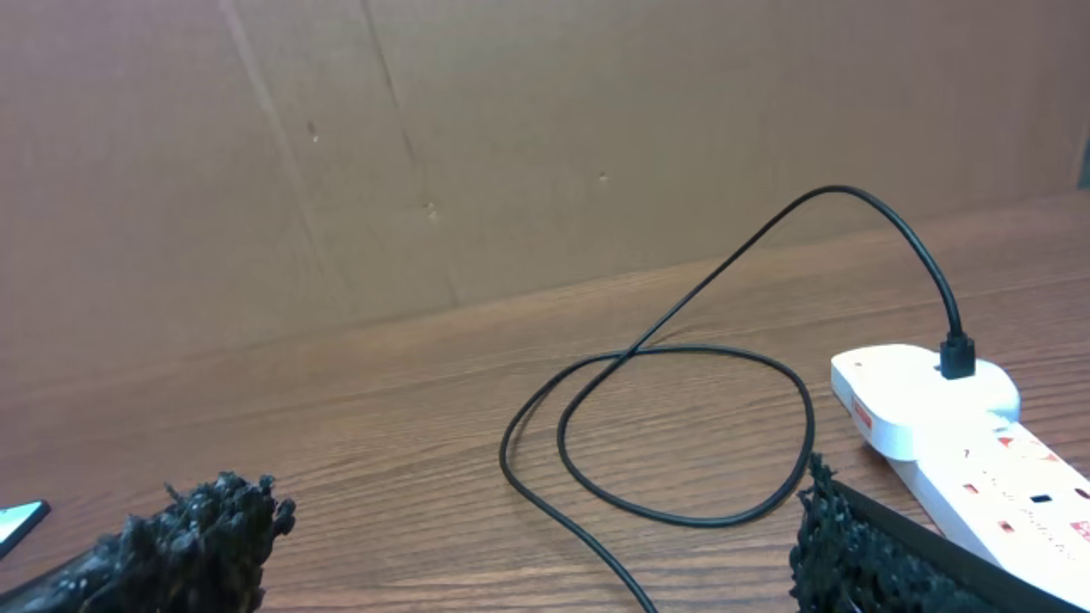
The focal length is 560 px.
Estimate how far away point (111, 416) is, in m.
0.614
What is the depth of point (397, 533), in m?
0.354
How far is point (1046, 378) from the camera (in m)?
0.342
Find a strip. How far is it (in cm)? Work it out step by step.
Position in the image: (954, 424)
Edges: (925, 511), (1026, 429)
Size in pixels = √((1026 - 925)² + (511 - 429)²) = 130 px
Real size ≈ 6.7 cm
Distance = focal length · real size / size in pixels = 560 · 6.7 / 130 = 28.9 cm
